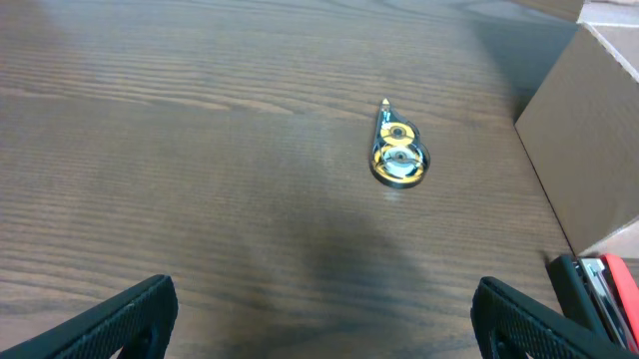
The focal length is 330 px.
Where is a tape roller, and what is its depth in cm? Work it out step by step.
Location: (400, 158)
Edges: (373, 140), (426, 150)
Span in pixels = √((426 - 373)² + (150 - 140)²) = 54 px
Physical span ≈ 4.4 cm
Distance from the camera = focal length × physical span / span in pixels = 330 × 4.4 / 54 = 26.9 cm
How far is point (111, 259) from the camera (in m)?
0.213
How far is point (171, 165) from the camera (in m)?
0.262
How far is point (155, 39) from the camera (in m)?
0.373
